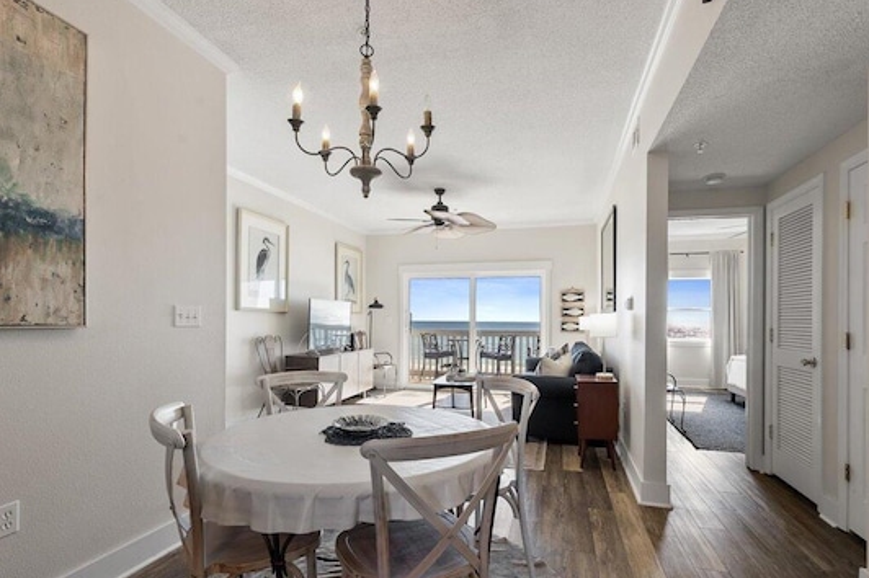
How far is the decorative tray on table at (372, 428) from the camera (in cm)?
164.5
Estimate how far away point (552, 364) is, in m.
4.50
